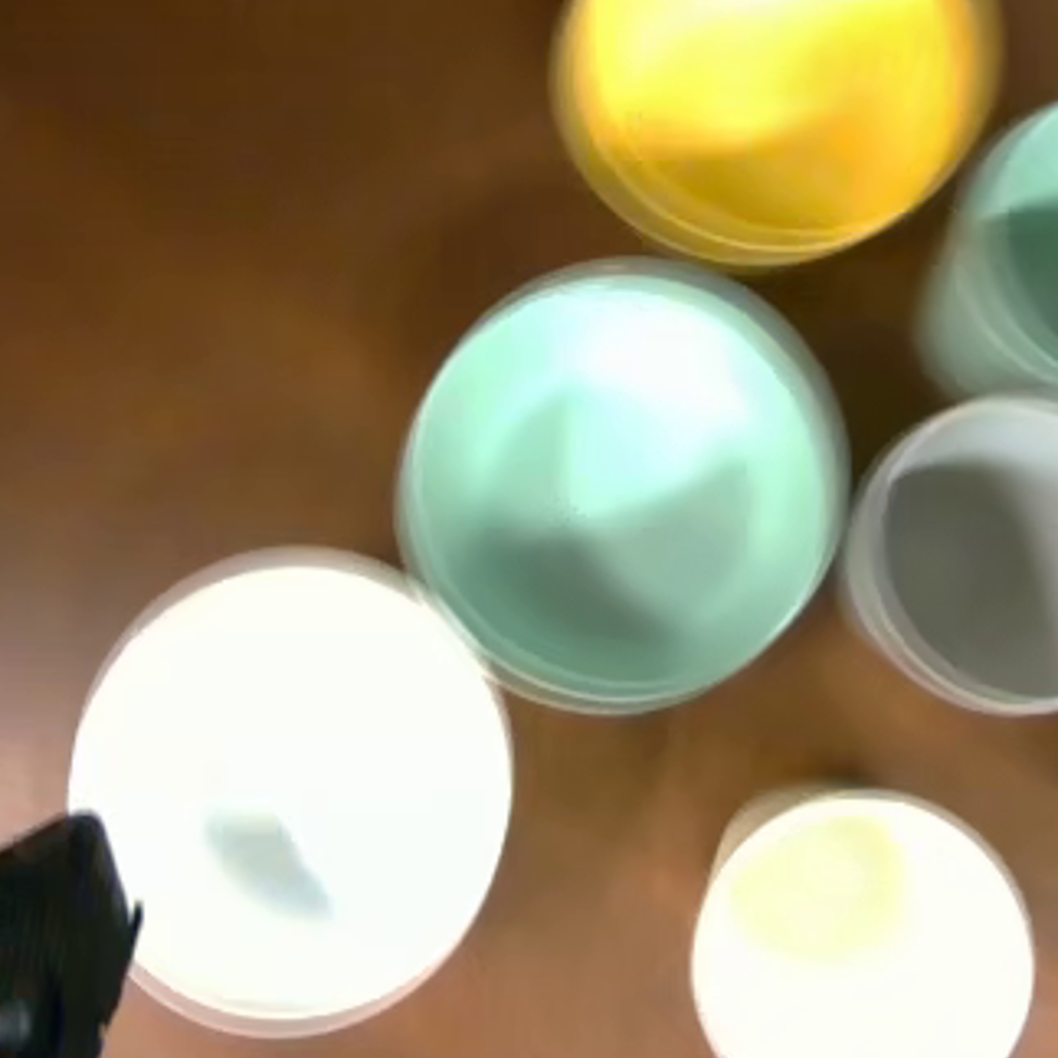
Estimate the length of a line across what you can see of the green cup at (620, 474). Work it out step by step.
Physical span: about 12.2 cm
Edges: (488, 319), (765, 643)
Span in pixels = sqrt((765 - 488)^2 + (643 - 319)^2) = 426 px
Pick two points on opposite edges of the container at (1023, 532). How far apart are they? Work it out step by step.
Physical span: about 7.7 cm
Edges: (1020, 397), (1020, 712)
Span in pixels = 712 - 397 = 315 px
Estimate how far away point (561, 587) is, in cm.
33.5
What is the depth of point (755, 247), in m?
0.34
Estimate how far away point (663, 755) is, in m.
0.33
